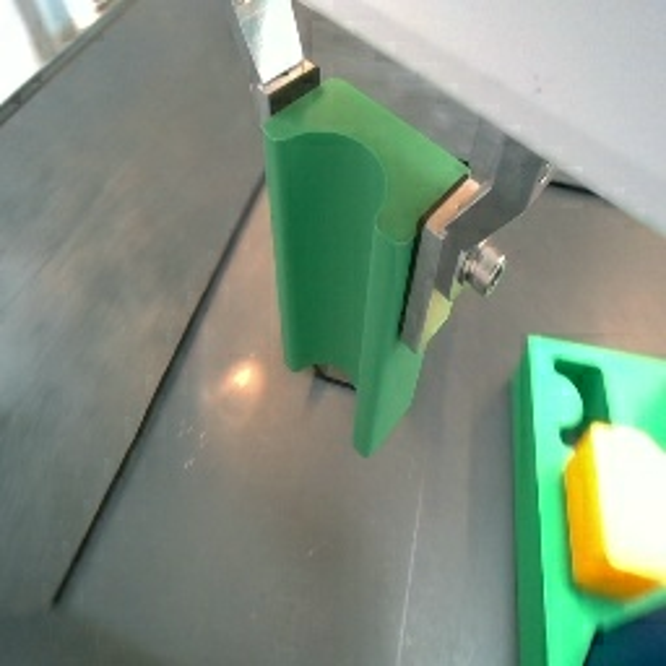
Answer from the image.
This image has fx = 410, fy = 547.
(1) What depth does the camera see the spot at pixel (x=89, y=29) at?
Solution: 416 millimetres.
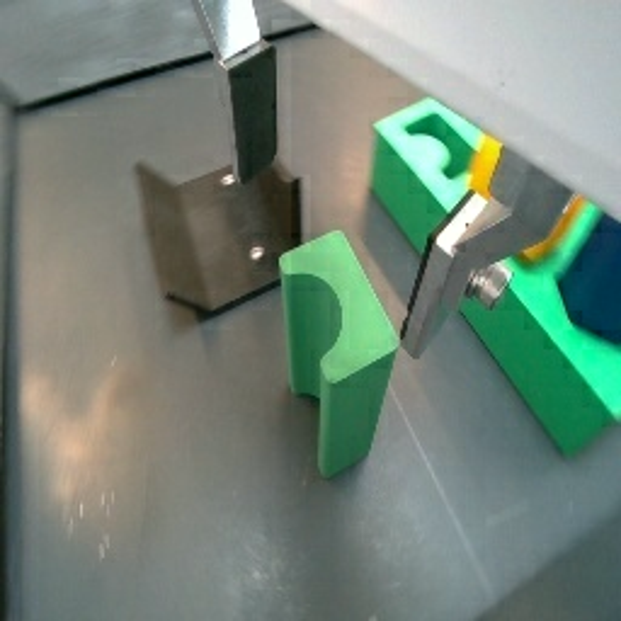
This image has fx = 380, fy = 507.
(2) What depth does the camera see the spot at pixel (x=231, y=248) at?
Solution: 319 millimetres.
